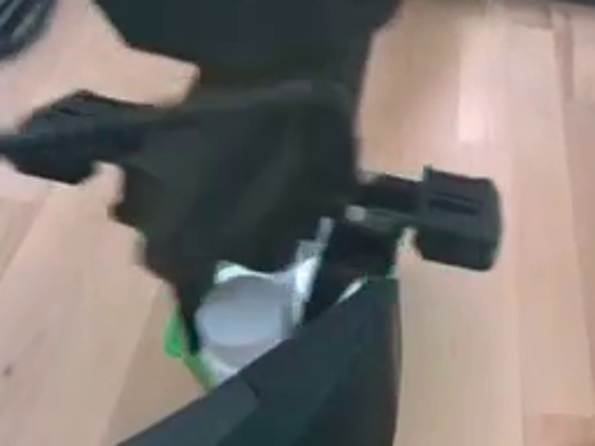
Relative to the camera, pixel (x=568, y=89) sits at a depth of 0.662 m.
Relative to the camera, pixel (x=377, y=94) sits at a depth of 0.651 m.
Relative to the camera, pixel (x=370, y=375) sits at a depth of 0.094 m.
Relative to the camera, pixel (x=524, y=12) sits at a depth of 0.743 m.
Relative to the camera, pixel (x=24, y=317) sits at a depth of 0.500 m.
